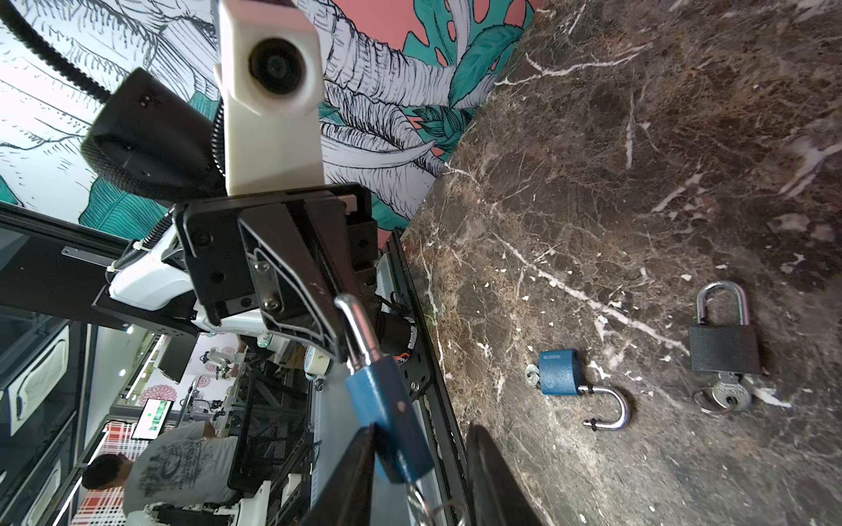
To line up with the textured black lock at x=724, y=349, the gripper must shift right.
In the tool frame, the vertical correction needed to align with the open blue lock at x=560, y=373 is 10.8 cm down.
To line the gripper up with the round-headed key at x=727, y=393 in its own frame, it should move 19.6 cm to the right and 5.9 cm down.
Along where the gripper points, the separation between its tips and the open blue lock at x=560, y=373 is 13.7 cm.
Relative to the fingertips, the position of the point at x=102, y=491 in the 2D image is lower.
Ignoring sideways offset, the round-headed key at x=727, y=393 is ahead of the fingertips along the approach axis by 6.9 cm.
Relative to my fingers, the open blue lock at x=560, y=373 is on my right.
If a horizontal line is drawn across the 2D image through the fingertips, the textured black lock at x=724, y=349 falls above it.
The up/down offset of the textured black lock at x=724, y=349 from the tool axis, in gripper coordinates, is 3.7 cm down.
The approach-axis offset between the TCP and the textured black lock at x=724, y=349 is 8.3 cm.
